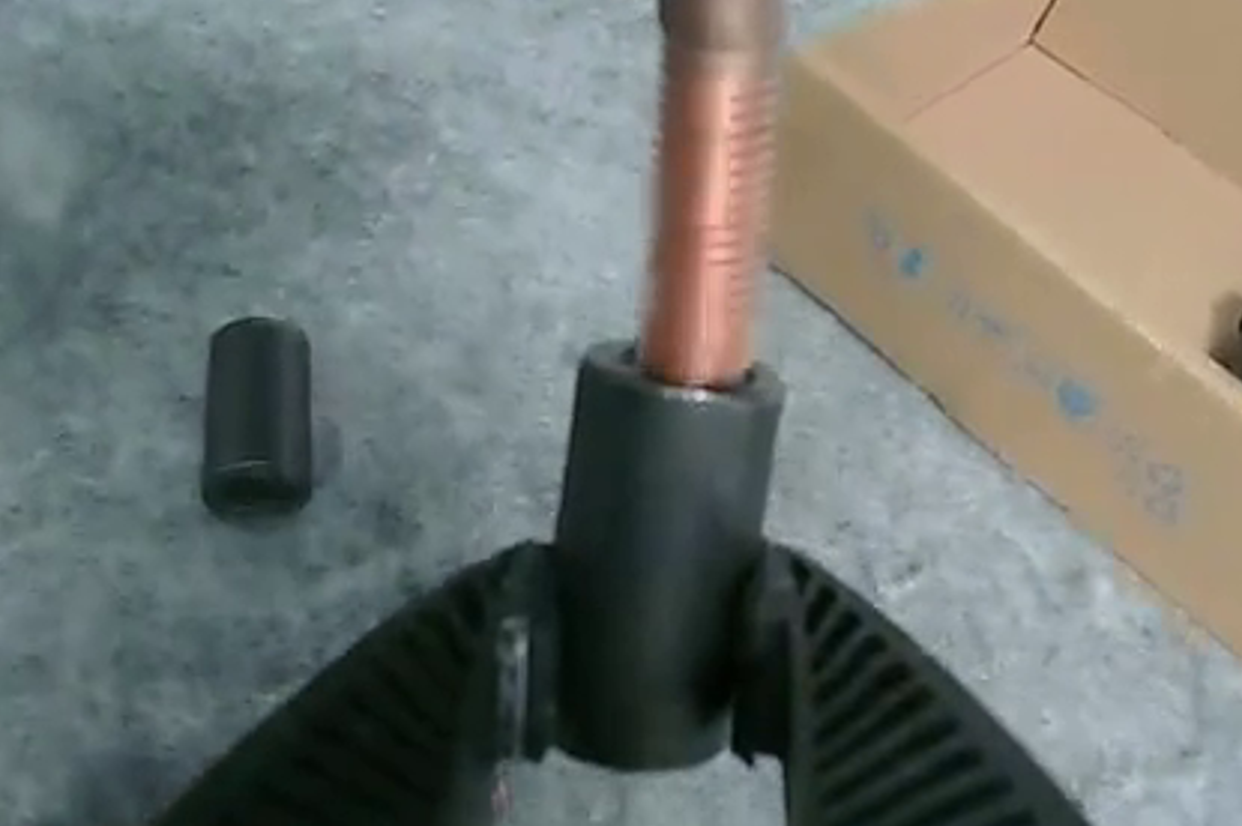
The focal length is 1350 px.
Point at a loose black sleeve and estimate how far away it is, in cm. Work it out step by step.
Location: (258, 414)
Opposite edges: (205, 417), (312, 417)
Size in pixels = 312 - 205 = 107 px
Real size ≈ 1.8 cm
Distance from the camera = focal length * real size / size in pixels = 1350 * 1.8 / 107 = 22.7 cm
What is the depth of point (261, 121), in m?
0.302
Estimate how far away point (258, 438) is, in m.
0.231
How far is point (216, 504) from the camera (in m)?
0.230
